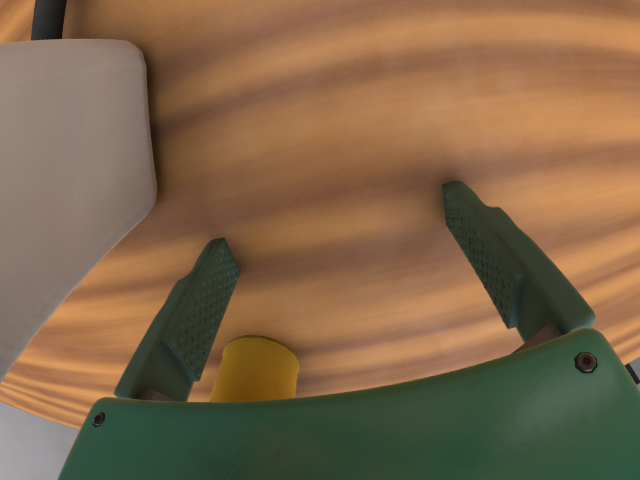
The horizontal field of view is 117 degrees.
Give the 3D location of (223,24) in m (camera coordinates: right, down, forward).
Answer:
(-0.039, -0.086, 0.101)

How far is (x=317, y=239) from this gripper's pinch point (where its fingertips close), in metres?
0.009

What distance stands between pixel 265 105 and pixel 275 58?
0.79 inches

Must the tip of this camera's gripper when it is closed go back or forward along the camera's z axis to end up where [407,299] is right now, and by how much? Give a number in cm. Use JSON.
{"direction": "forward", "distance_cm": 2.0}

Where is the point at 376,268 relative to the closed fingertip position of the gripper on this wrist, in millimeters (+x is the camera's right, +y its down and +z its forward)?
(22, 19, 10)

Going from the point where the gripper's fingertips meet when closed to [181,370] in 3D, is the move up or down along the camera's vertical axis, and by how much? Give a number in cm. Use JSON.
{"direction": "down", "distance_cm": 5.0}

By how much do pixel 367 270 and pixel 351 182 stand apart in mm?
47

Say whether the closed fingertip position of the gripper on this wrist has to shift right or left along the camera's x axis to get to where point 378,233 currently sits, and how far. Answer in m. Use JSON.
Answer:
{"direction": "right", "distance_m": 0.021}

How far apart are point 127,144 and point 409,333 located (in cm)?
17.6

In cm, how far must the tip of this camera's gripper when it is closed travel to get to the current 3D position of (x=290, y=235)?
2.1

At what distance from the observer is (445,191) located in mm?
128

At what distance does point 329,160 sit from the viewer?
0.427 feet

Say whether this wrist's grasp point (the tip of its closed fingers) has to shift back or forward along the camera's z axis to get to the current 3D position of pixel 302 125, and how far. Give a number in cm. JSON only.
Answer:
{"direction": "back", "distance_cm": 2.3}

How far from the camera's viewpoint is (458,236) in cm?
12.2

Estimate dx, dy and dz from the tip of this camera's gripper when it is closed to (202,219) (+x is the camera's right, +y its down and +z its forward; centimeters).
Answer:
(-6.4, -0.6, 0.0)

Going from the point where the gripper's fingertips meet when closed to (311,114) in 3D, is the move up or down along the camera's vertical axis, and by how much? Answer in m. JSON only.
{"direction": "up", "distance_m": 0.047}

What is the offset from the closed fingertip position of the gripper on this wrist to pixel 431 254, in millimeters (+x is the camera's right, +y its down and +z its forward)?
(49, 11, 5)

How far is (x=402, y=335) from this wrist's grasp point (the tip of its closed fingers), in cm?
8.3

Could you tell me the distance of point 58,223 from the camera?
0.068 meters

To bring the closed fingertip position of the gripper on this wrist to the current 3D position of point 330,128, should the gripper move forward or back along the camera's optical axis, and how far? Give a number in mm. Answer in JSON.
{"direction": "back", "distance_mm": 23}
